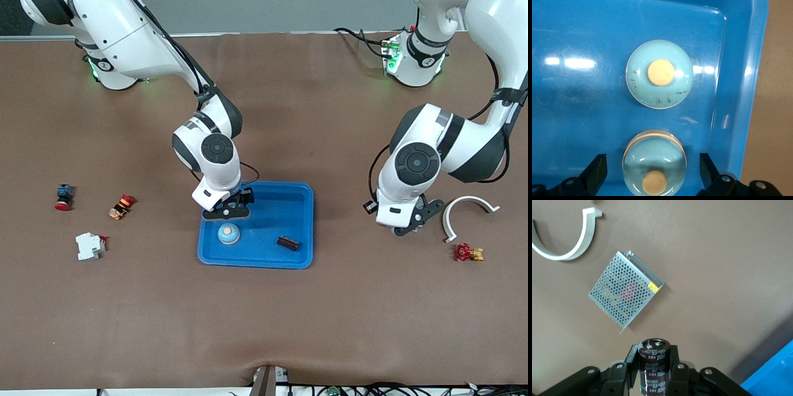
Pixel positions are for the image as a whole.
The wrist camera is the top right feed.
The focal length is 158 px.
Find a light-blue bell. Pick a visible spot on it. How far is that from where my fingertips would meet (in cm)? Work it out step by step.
Where the fingertips would meet: at (653, 156), depth ≈ 16.4 cm
Light-blue bell: at (659, 79), depth ≈ 11.7 cm
Ahead = object depth − fingertip depth = 11.7 − 16.4 = -4.7 cm
Right of the fingertips ≈ 0.8 cm
Down from the fingertips ≈ -7.4 cm
Total distance = √(ahead² + right² + down²) = √((-4.7)² + 0.8² + (-7.4)²) = 8.8 cm
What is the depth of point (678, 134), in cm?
16.7
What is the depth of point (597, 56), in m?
0.156
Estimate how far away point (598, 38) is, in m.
0.154
